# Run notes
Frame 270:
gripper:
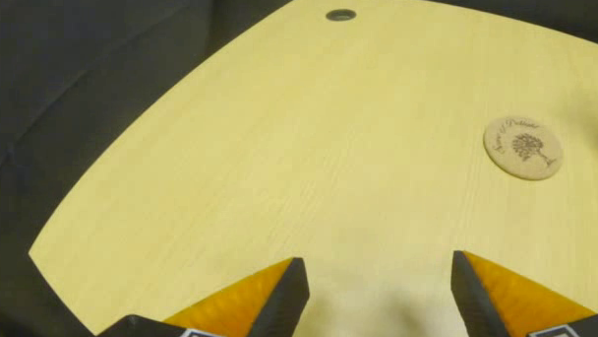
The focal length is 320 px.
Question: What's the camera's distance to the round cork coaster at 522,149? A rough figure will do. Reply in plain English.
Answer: About 274 mm.

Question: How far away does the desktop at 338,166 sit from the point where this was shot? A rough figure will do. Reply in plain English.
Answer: 311 mm from the camera.

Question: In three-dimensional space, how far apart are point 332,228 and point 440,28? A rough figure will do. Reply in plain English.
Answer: About 440 mm.

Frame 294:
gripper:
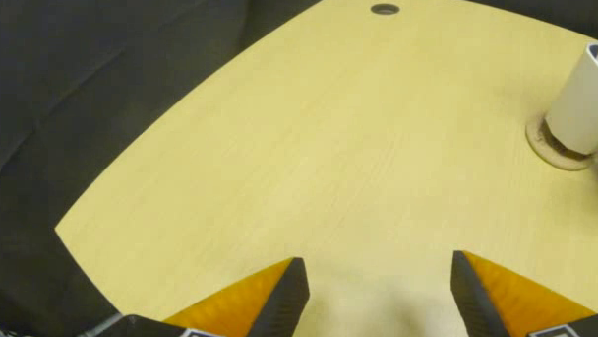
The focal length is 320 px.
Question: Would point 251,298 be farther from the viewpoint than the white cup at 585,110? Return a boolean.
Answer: False

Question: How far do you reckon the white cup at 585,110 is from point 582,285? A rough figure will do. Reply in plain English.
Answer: Best guess: 205 mm.

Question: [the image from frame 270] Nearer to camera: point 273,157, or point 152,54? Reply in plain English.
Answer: Point 273,157 is nearer the lens.

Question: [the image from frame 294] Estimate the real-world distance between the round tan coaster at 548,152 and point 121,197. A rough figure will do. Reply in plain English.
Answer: 526 mm or so.

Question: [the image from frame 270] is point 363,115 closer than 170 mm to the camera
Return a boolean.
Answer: False

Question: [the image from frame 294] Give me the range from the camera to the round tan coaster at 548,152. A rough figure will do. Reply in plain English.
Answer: Roughly 277 mm from the viewpoint.

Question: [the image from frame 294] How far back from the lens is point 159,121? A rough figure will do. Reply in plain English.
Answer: Approximately 426 mm.

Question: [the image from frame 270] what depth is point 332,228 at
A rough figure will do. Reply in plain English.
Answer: Its depth is about 270 mm.

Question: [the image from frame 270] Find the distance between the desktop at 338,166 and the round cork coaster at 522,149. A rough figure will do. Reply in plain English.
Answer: That's roughly 204 mm.

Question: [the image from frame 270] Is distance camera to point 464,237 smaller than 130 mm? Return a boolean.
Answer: False

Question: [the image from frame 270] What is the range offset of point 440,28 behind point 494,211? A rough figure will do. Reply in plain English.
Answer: 209 mm.

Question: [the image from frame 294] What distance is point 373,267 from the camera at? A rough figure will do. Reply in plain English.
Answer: Its depth is about 258 mm.

